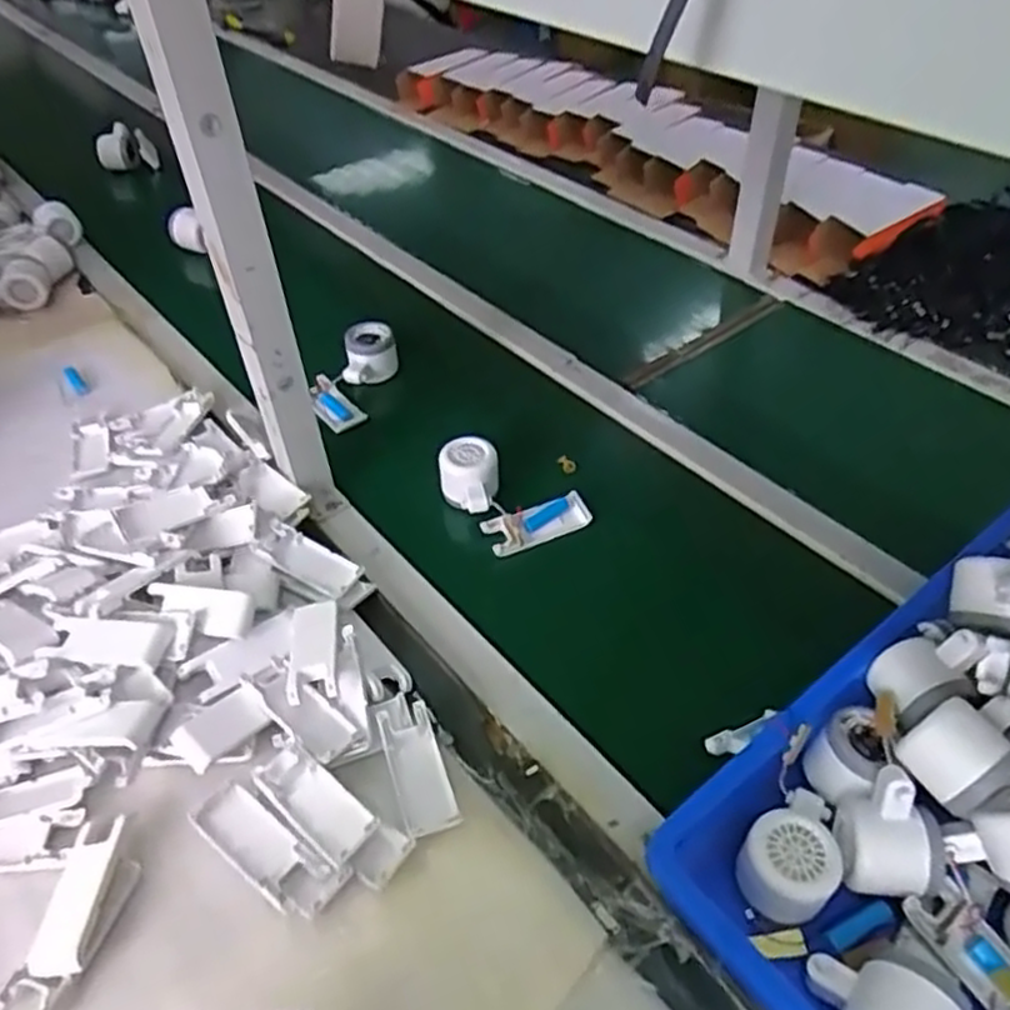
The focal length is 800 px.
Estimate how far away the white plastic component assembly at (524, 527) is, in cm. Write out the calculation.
Edges: (441, 447), (584, 528)
Real size ~ 16.3 cm
Apparent size = sqrt((584 - 441)**2 + (528 - 447)**2) = 164 px
Distance from the camera = focal length * real size / apparent size = 800 * 16.3 / 164 = 79.5 cm
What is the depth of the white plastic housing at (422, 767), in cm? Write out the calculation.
Edges: (394, 698), (435, 833)
Real size ~ 10.6 cm
Apparent size = sqrt((435 - 394)**2 + (833 - 698)**2) = 141 px
Distance from the camera = focal length * real size / apparent size = 800 * 10.6 / 141 = 60.1 cm
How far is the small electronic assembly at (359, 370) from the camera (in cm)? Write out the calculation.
Edges: (389, 326), (324, 424)
Real size ~ 13.9 cm
Apparent size = sqrt((389 - 324)**2 + (424 - 326)**2) = 118 px
Distance from the camera = focal length * real size / apparent size = 800 * 13.9 / 118 = 94.2 cm
